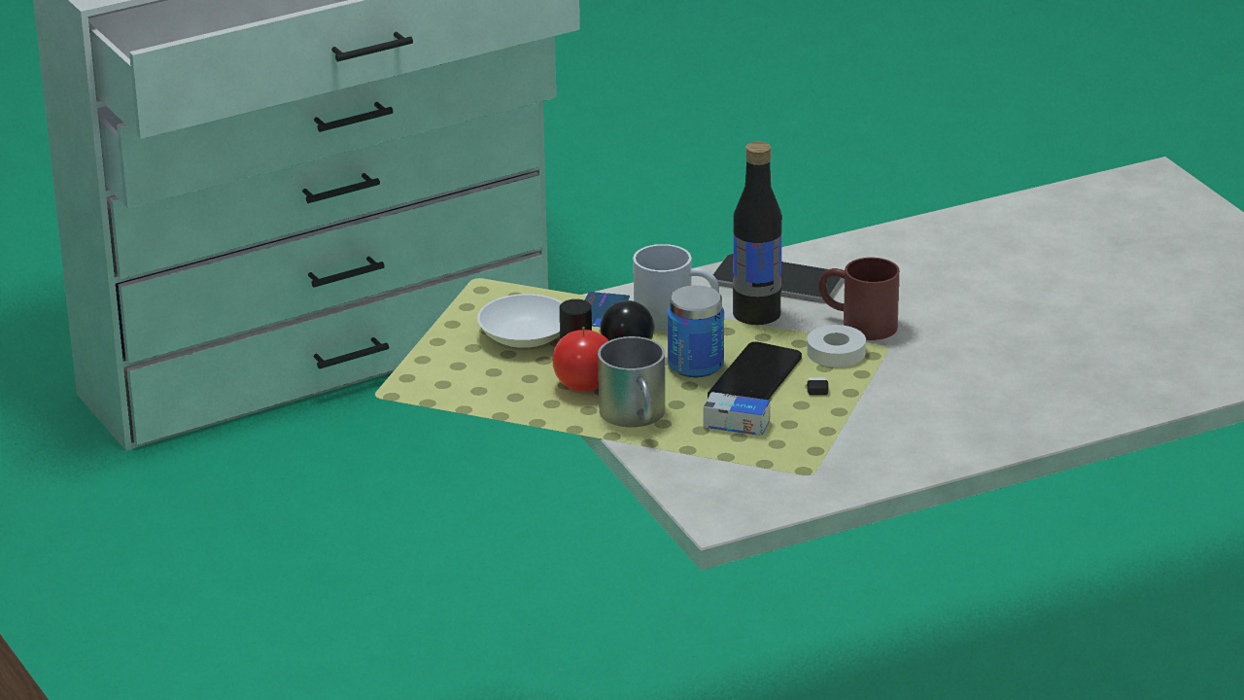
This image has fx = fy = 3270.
### Report the point-to-point distance between the plug at (817, 386) and the ball at (627, 321). Measure in m. Answer in JSON.
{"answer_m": 0.25}

### I want to know how far the bottle at (757, 243) is from the jar at (696, 332). Measure in m. Answer in JSON.
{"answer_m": 0.16}

### How far apart are the spot at pixel (410, 490) and the spot at pixel (287, 496) in real space, point to point? Measure in m. Answer in JSON.
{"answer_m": 0.18}

### Is the spot at pixel (738, 234) nearer than 2 m to the camera or not? Answer in JSON.
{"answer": false}

